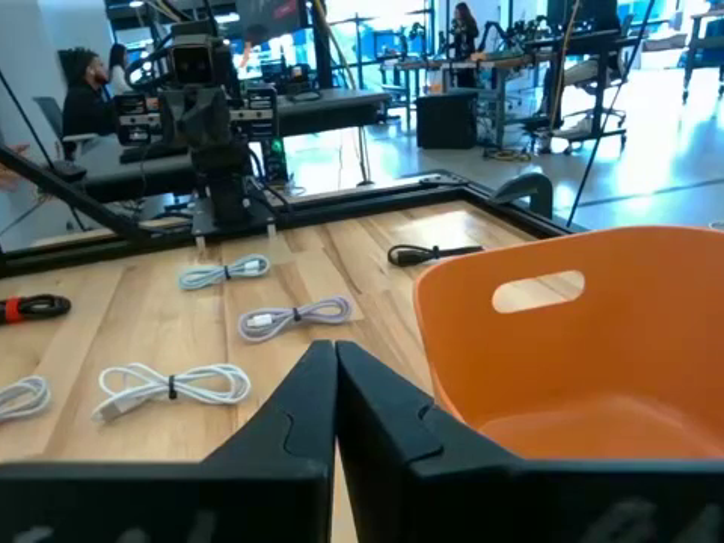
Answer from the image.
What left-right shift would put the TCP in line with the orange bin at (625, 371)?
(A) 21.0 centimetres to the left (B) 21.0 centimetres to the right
B
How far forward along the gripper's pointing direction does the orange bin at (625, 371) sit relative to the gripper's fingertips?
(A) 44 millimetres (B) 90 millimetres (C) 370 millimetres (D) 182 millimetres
D
